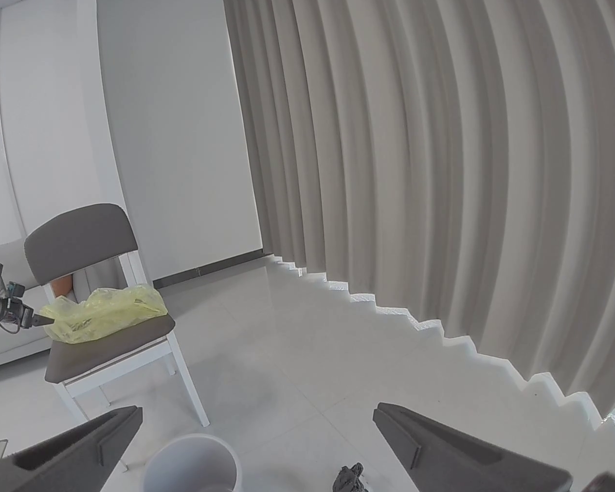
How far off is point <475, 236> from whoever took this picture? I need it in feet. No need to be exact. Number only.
3

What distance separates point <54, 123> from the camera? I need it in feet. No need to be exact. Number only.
4

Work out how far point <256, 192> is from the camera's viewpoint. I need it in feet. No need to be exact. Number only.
8

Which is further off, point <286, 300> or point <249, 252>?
point <249, 252>

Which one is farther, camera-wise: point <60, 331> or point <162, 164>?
point <162, 164>

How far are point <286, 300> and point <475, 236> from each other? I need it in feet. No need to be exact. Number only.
4

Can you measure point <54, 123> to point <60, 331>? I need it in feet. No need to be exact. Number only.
6

